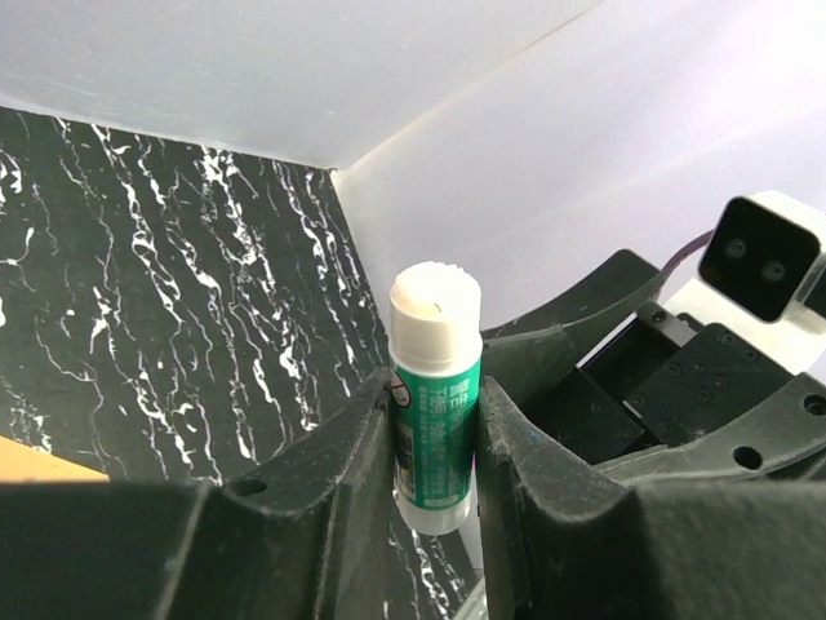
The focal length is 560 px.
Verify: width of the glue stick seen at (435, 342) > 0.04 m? no
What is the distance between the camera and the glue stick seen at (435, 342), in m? 0.104
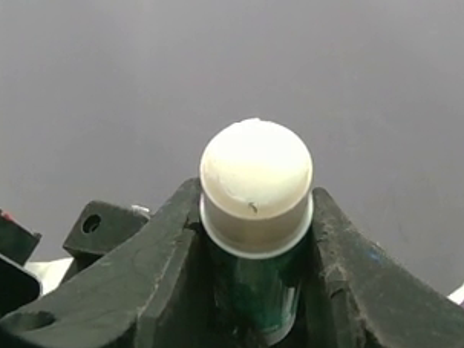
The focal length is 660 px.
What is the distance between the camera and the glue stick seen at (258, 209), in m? 0.107
